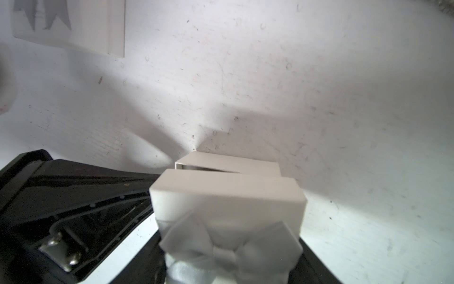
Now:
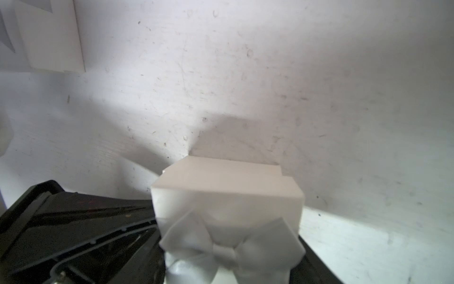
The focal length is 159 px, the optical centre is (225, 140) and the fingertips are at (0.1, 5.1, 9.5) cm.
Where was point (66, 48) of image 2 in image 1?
[112, 33]
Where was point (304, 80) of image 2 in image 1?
[334, 97]
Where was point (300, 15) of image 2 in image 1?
[338, 41]
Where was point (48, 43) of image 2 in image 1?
[98, 26]
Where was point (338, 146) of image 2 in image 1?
[355, 158]
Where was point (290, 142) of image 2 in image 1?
[313, 150]
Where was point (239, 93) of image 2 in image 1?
[273, 100]
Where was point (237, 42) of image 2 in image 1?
[278, 55]
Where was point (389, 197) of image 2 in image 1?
[393, 207]
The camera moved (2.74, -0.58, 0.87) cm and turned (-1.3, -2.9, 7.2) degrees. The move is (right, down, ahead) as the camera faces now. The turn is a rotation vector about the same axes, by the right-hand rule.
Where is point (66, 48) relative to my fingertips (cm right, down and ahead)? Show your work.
Same point in image 1: (112, 33)
Lens distortion: small
Without the rotation = (112, 33) rotated by (1.3, 2.9, -7.2) degrees = (110, 46)
Shift in x = 110 - 66 = 44 px
Pixels from centre = 110 - 225 = -115 px
Depth = (focal length * move right - pixels from centre * move ahead) / shift = (159 * 2.74 - (-115) * 0.87) / 44 = (435.66 - (-100.05)) / 44 = 535.71 / 44 = 12.2 cm
Right of the camera ~ -12.3 cm
Down from the camera ~ -6.6 cm
Offset = (right, down, depth) - fingertips = (-12.3, -6.6, 12.2) - (0.1, 5.1, 9.5) = (-12.4, -11.7, 2.7) cm
Would closing now pinch that exact spot? no
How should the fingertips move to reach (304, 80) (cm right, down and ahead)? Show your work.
Same point in image 1: (334, 97)
Lens distortion: small
Without the rotation = (334, 97) rotated by (1.3, 2.9, -7.2) degrees = (340, 77)
Shift in x = 340 - 304 = 36 px
Pixels from centre = 340 - 225 = 115 px
Depth = (focal length * move right - pixels from centre * move ahead) / shift = (159 * 2.74 - 115 * 0.87) / 36 = (435.66 - 100.05) / 36 = 335.61 / 36 = 9.3 cm
Right of the camera ~ 4.6 cm
Down from the camera ~ -3.3 cm
Offset = (right, down, depth) - fingertips = (4.6, -3.3, 9.3) - (0.1, 5.1, 9.5) = (4.5, -8.4, -0.2) cm
Would closing now pinch that exact spot? no
